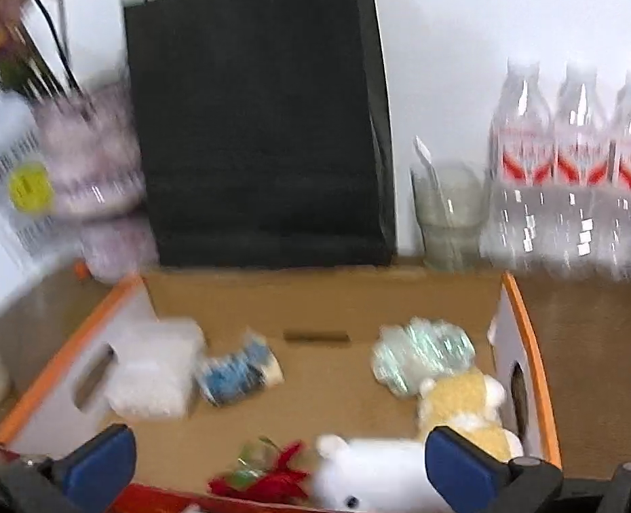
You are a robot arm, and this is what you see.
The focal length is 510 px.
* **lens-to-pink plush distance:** pink plush not visible
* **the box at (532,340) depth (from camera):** 30 cm
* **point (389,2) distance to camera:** 47 cm
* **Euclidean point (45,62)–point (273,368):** 39 cm
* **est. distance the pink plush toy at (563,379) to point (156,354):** not in frame
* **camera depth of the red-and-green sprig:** 25 cm
